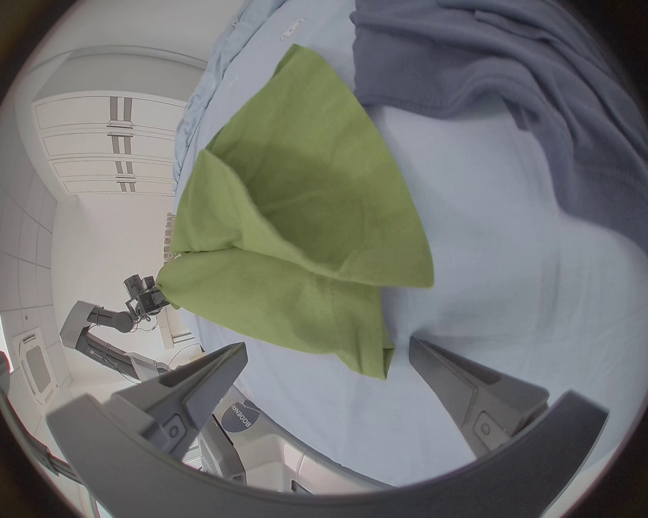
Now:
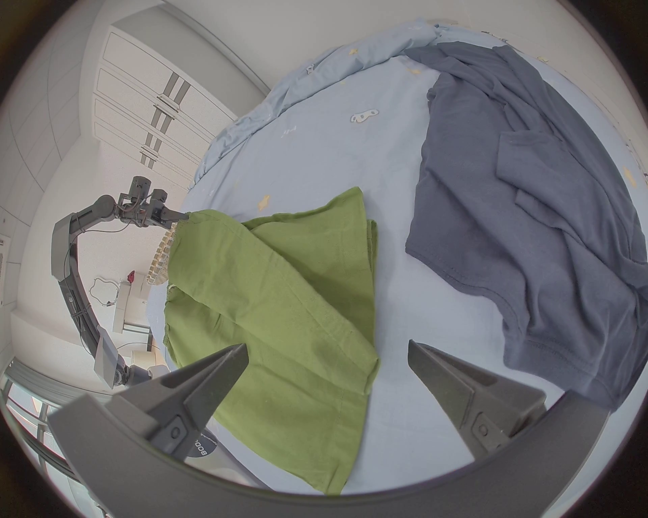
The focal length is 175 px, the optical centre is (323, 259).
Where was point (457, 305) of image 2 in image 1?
[452, 139]
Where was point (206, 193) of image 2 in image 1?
[185, 183]
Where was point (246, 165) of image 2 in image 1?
[206, 135]
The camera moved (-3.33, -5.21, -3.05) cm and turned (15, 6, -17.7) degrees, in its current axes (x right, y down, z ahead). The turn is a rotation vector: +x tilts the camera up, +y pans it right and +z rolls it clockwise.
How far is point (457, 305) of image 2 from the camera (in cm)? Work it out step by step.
Match in image 1: (452, 139)
Lens distortion: too large to triangulate
Depth by eye ≈ 10.7 cm
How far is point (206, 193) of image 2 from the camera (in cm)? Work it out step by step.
Match in image 1: (185, 183)
Lens distortion: too large to triangulate
Depth by eye ≈ 64.6 cm
